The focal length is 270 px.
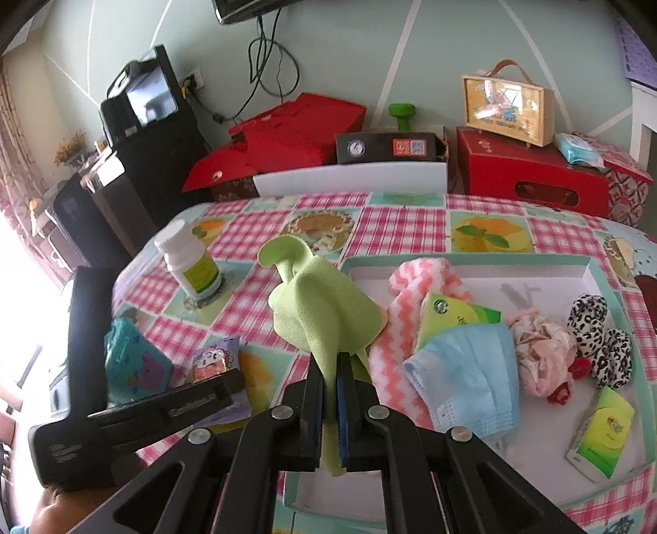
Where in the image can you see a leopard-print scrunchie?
(600, 336)

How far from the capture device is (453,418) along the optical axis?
0.421 ft

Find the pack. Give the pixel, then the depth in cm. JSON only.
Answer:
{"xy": [215, 359], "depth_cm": 21.6}

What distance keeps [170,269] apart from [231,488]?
1.051 feet

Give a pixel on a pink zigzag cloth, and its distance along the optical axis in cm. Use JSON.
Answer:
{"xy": [413, 287], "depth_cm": 20.7}

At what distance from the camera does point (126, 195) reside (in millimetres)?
789

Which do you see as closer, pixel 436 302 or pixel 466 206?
pixel 436 302

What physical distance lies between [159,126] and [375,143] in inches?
26.67

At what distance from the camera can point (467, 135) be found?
1.631 ft

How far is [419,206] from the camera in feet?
1.209

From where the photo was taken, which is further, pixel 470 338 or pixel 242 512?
pixel 470 338

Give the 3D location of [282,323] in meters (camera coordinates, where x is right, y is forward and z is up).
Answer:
(-0.023, 0.131, -0.028)

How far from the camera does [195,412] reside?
0.109 metres

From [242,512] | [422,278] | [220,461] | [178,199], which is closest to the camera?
[242,512]

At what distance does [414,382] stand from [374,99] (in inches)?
28.35

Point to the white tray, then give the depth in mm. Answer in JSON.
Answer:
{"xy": [470, 259], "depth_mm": 241}

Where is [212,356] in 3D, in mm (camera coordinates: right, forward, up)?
(-107, 220, -80)

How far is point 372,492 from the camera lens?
12.9cm

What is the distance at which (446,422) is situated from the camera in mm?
130

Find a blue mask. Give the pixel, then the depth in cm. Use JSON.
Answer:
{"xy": [470, 374], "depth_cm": 13.5}

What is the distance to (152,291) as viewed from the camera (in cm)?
38.1

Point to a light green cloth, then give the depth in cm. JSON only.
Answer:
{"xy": [316, 313], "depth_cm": 11.6}

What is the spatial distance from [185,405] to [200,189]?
85.2 centimetres
